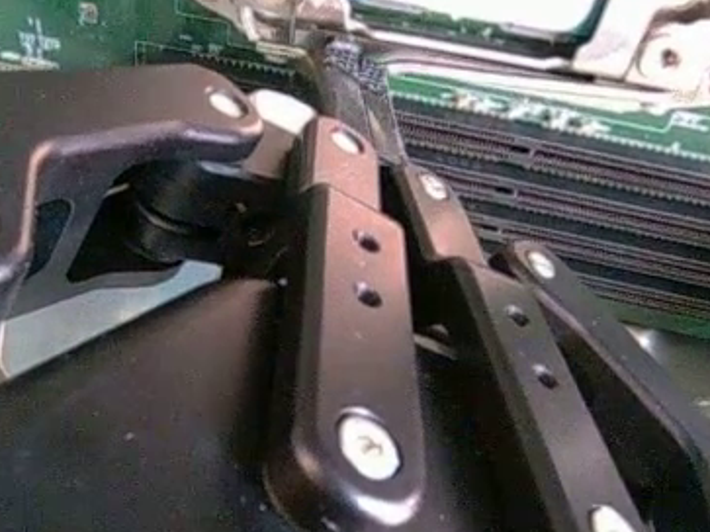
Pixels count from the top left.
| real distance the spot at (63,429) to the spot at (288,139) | 2.6 in |
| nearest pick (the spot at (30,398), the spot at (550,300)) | the spot at (30,398) |
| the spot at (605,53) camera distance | 5.5 in |
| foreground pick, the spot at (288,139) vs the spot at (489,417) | the spot at (489,417) |
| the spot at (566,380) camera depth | 3.4 in |
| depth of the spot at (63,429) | 2.2 in |
